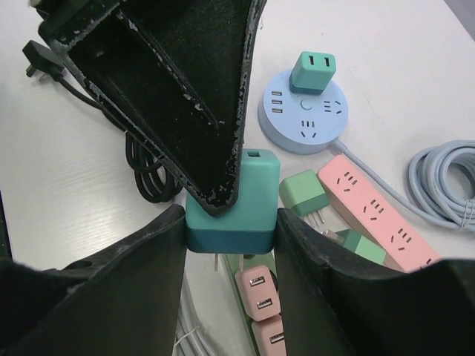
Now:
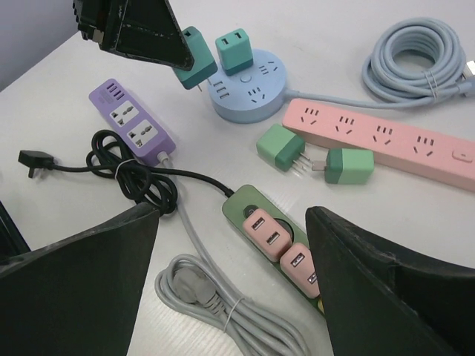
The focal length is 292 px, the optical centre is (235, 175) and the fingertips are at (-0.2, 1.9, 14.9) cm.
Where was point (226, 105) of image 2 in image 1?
[274, 122]
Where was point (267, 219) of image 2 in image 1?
[267, 281]
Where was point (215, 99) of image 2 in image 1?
[266, 108]
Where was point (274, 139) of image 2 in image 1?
[302, 186]
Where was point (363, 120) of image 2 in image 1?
[390, 214]
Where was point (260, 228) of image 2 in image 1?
[257, 287]
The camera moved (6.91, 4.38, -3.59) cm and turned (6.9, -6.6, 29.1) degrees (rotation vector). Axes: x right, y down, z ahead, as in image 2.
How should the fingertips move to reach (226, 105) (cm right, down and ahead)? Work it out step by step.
In image 1: (274, 122)
Lens distortion: small
Corrected for the turn = (274, 122) rotated by (-6.9, 6.6, -29.1) degrees = (284, 135)
Shift in x = 284 - 226 = 58 px
Pixels from centre = 284 - 235 = 49 px
Depth = (focal length * move right - pixels from centre * move ahead) / shift = (292 * 6.91 - 49 * (-3.59)) / 58 = (2017.72 - (-175.91)) / 58 = 2193.63 / 58 = 37.8 cm
Right of the camera = (x - centre x) * depth / focal length = (226 - 235) * 37.8 / 292 = -1.2 cm
Down from the camera = (y - centre y) * depth / focal length = (105 - 175) * 37.8 / 292 = -9.1 cm
From the fingertips = (right, down, depth) - fingertips = (-1.2, -9.1, 37.8) - (-0.2, 1.9, 14.9) = (-1.0, -11.0, 22.9) cm
Between the fingers? no
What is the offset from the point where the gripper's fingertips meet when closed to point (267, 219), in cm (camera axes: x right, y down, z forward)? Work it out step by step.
In image 1: (267, 281)
Lens distortion: small
Corrected for the turn = (267, 281) rotated by (-6.9, 6.6, -29.1) degrees = (364, 285)
Shift in x = 364 - 267 = 97 px
Pixels from centre = 364 - 235 = 129 px
Depth = (focal length * move right - pixels from centre * move ahead) / shift = (292 * 6.91 - 129 * (-3.59)) / 97 = (2017.72 - (-463.11)) / 97 = 2480.83 / 97 = 25.6 cm
Right of the camera = (x - centre x) * depth / focal length = (267 - 235) * 25.6 / 292 = 2.8 cm
Down from the camera = (y - centre y) * depth / focal length = (219 - 175) * 25.6 / 292 = 3.9 cm
From the fingertips = (right, down, depth) - fingertips = (2.8, 3.9, 25.6) - (-0.2, 1.9, 14.9) = (3.0, 2.0, 10.7) cm
Between the fingers? no
